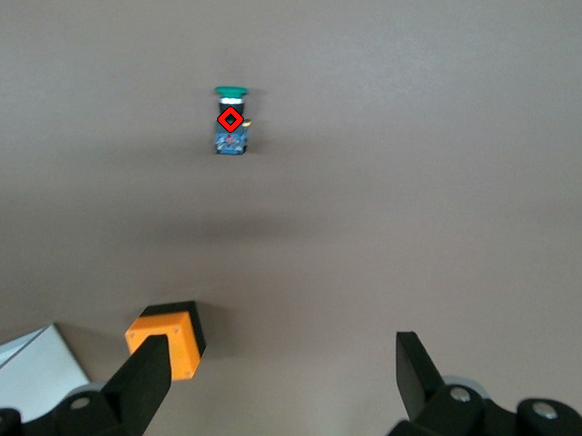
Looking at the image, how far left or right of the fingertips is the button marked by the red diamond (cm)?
7.8 left
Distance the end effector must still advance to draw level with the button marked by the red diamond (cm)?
30.5
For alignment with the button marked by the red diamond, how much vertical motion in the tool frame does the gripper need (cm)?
12.0 up
